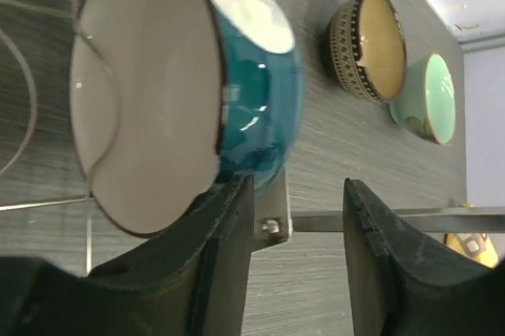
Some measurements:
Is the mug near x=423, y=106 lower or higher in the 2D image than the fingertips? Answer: higher
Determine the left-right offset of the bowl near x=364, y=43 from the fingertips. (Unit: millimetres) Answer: right 57mm
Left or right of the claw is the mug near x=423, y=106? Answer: right
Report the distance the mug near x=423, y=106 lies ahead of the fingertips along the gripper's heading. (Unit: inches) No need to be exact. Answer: about 11in
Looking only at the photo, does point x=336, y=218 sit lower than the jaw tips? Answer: yes
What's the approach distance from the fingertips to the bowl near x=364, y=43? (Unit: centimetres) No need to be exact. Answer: about 24cm
